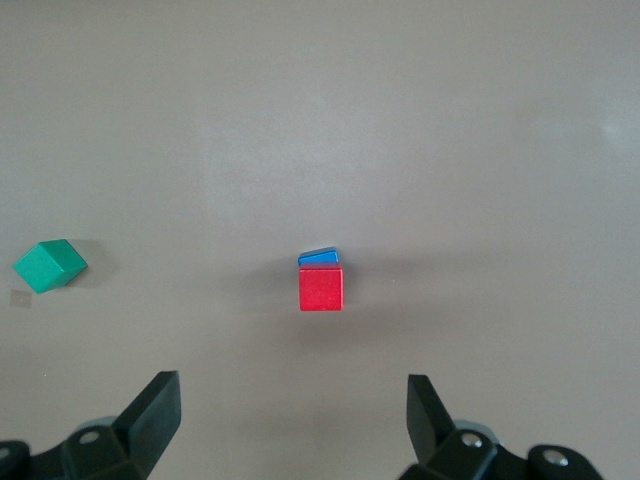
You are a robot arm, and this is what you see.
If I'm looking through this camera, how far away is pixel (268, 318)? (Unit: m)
approximately 0.545 m
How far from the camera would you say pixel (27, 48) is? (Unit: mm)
approximately 509 mm
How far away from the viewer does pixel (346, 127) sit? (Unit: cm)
approximately 51.7 cm
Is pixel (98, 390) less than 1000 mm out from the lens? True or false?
true
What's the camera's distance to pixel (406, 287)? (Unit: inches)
approximately 21.2 in
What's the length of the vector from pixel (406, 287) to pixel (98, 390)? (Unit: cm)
approximately 46.9 cm
